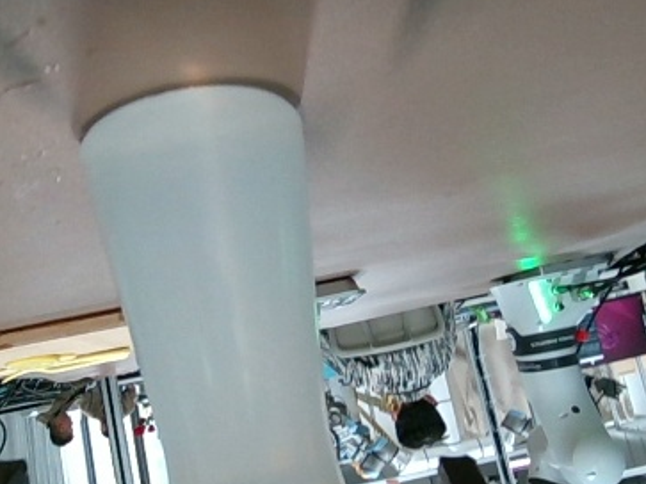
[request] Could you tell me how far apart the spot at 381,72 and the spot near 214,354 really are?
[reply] 97 mm.
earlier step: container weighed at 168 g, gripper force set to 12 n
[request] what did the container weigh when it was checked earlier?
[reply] 168 g
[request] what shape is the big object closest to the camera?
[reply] a slightly tapered cylinder
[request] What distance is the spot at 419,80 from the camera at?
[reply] 222 mm.
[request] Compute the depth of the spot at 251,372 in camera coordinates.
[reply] 183 mm.
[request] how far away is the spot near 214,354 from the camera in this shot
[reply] 183 mm.
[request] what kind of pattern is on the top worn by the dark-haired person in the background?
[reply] black and white, streaky
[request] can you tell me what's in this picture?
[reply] it's an upside-down view of a tabletop with a big pale translucent cup-like container up close, and a white robot arm with a green light, a grey tray and some people in a busy room behind it.
